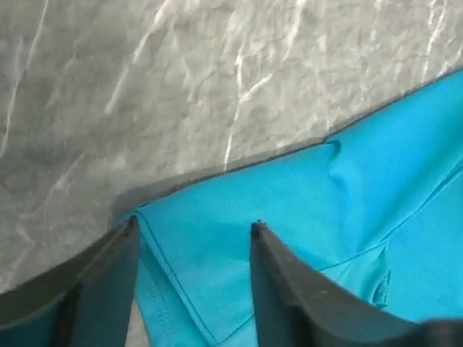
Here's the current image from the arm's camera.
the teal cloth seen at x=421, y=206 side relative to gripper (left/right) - right
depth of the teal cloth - 38.3 cm
